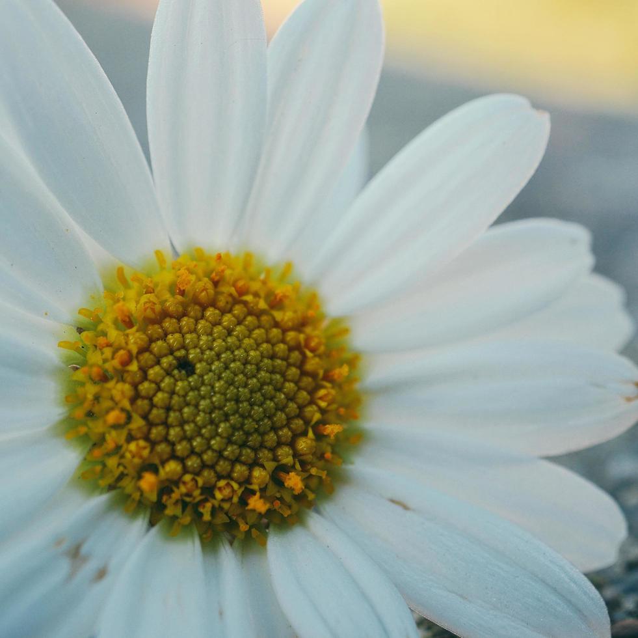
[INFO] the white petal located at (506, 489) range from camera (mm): 64
